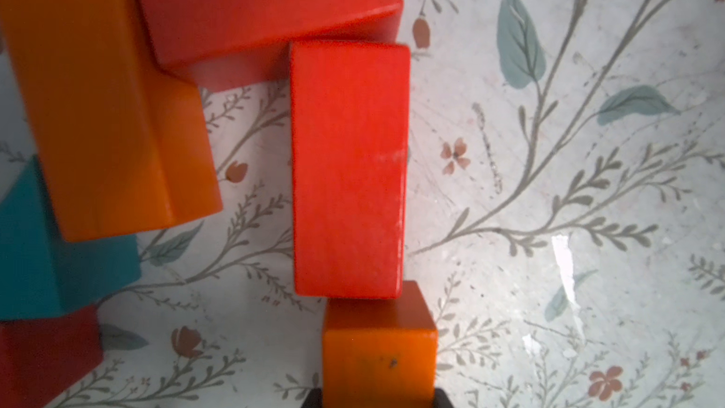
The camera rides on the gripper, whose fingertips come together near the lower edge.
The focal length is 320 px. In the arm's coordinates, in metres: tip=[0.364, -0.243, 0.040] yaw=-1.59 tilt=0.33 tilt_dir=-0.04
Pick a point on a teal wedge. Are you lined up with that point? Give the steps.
Teal wedge: pixel (21, 255)
Spot straight below the gripper: (375, 403)
Offset right in the picture ~ -0.091 m
Offset up in the picture ~ 0.044 m
Picture right, in the arm's axes = (cos(yaw), sin(yaw)) = (cos(-1.59), sin(-1.59)) = (-0.019, -1.000)
Picture up, in the arm's axes = (-sin(yaw), cos(yaw)) = (1.000, -0.019)
Move = offset right * picture right + offset up * picture up = -0.091 * (-0.019, -1.000) + 0.044 * (1.000, -0.019) = (0.046, 0.090) m
Target = tip + move = (0.364, -0.243) + (0.046, 0.090) = (0.410, -0.153) m
Distance to move = sqrt(0.046**2 + 0.090**2) = 0.101 m
Lined up (within 0.02 m)? 0.101 >= 0.02, so no
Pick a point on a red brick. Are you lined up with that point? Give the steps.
Red brick: pixel (348, 168)
Spot straight below the gripper: (375, 403)
Offset right in the picture ~ -0.007 m
Offset up in the picture ~ 0.065 m
Picture right, in the arm's axes = (cos(yaw), sin(yaw)) = (cos(-1.59), sin(-1.59)) = (-0.019, -1.000)
Picture up, in the arm's axes = (-sin(yaw), cos(yaw)) = (1.000, -0.019)
Move = offset right * picture right + offset up * picture up = -0.007 * (-0.019, -1.000) + 0.065 * (1.000, -0.019) = (0.065, 0.006) m
Target = tip + move = (0.364, -0.243) + (0.065, 0.006) = (0.429, -0.237) m
Distance to move = sqrt(0.065**2 + 0.006**2) = 0.065 m
Lined up (within 0.02 m)? 0.065 >= 0.02, so no
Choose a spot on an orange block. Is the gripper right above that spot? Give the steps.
Orange block: pixel (378, 358)
Spot straight below the gripper: (375, 403)
Offset right in the picture ~ 0.001 m
Offset up in the picture ~ 0.020 m
Picture right, in the arm's axes = (cos(yaw), sin(yaw)) = (cos(-1.59), sin(-1.59)) = (-0.019, -1.000)
Picture up, in the arm's axes = (-sin(yaw), cos(yaw)) = (1.000, -0.019)
Move = offset right * picture right + offset up * picture up = 0.001 * (-0.019, -1.000) + 0.020 * (1.000, -0.019) = (0.020, -0.001) m
Target = tip + move = (0.364, -0.243) + (0.020, -0.001) = (0.384, -0.244) m
Distance to move = sqrt(0.020**2 + (-0.001)**2) = 0.02002 m
Lined up (within 0.02 m)? 0.02002 >= 0.02, so no
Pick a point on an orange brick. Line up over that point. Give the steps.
Orange brick: pixel (104, 105)
Spot straight below the gripper: (375, 403)
Offset right in the picture ~ -0.065 m
Offset up in the picture ~ 0.079 m
Picture right, in the arm's axes = (cos(yaw), sin(yaw)) = (cos(-1.59), sin(-1.59)) = (-0.019, -1.000)
Picture up, in the arm's axes = (-sin(yaw), cos(yaw)) = (1.000, -0.019)
Move = offset right * picture right + offset up * picture up = -0.065 * (-0.019, -1.000) + 0.079 * (1.000, -0.019) = (0.080, 0.063) m
Target = tip + move = (0.364, -0.243) + (0.080, 0.063) = (0.444, -0.180) m
Distance to move = sqrt(0.080**2 + 0.063**2) = 0.102 m
Lined up before the move (within 0.02 m)? 0.102 >= 0.02, so no
